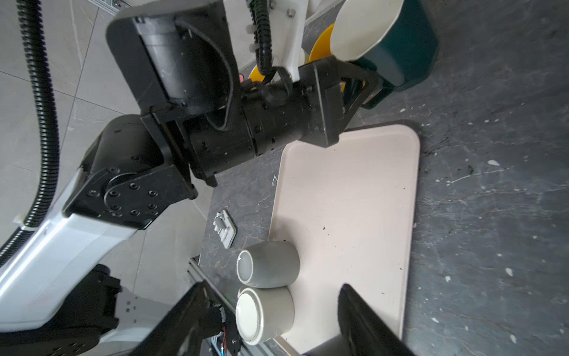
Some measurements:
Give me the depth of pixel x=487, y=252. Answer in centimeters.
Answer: Around 21.1 cm
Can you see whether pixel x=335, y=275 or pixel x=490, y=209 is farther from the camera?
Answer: Pixel x=335, y=275
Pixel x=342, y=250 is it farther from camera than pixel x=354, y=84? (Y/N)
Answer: Y
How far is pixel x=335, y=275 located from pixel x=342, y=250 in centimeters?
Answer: Around 4.0 cm
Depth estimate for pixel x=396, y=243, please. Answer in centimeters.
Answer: Around 27.1 cm
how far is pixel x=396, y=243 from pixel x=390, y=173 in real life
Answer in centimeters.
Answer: Around 9.2 cm
